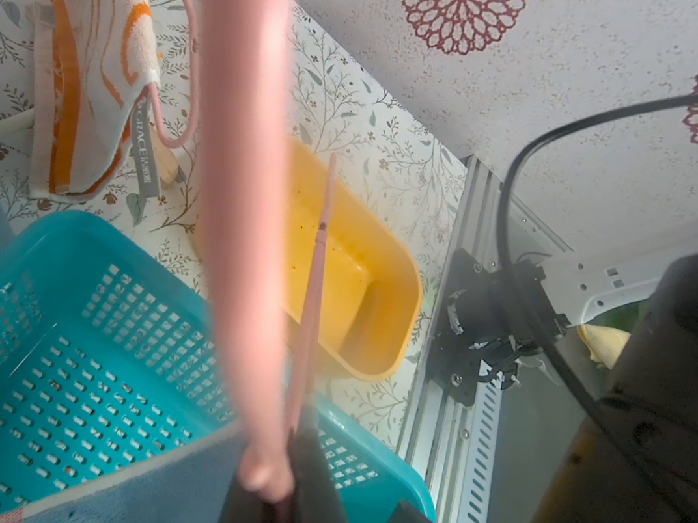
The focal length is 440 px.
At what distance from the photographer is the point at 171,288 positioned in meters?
0.283

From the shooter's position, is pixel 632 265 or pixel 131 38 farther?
pixel 632 265

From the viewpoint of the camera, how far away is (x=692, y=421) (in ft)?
0.397

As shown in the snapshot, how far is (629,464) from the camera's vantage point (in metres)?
0.123

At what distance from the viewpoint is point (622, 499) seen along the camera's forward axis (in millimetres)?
123

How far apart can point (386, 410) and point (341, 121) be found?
35.9cm

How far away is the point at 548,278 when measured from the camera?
0.499m

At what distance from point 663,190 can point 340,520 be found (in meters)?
0.839

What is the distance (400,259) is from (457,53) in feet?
1.241

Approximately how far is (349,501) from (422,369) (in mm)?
197

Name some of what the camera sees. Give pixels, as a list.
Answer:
- pink hanger (243, 157)

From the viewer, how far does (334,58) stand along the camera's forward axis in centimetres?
65.7

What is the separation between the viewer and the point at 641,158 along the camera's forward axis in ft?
2.361

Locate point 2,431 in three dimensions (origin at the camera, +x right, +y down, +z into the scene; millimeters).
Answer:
(-250, 115, 300)

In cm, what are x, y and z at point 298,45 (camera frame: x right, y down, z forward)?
(-7.8, -30.4, 61.9)

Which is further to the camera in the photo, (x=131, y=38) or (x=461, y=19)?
(x=461, y=19)

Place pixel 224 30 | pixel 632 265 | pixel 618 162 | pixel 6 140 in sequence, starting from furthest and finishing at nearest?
pixel 618 162, pixel 632 265, pixel 6 140, pixel 224 30

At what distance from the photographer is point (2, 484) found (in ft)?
0.962
